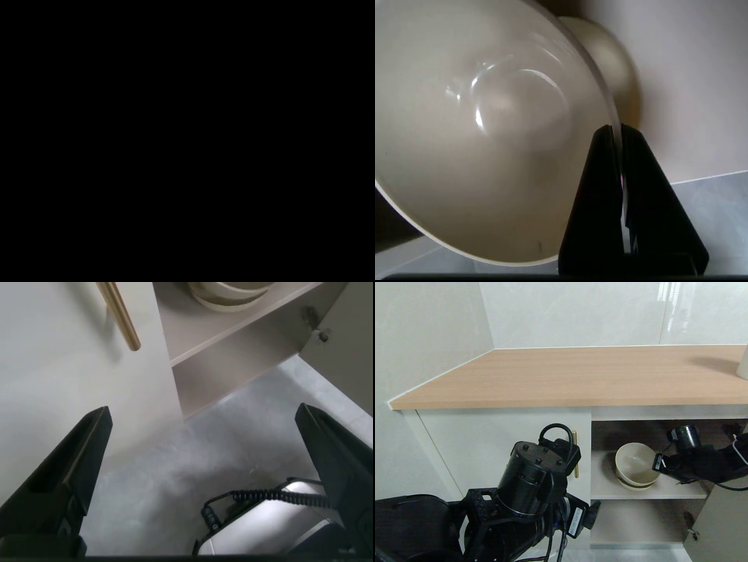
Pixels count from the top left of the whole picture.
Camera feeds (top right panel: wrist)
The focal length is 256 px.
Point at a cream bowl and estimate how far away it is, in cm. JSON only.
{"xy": [603, 50], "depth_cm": 21.5}
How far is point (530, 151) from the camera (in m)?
0.19
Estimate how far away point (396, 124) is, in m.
0.16
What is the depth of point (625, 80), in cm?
21.2
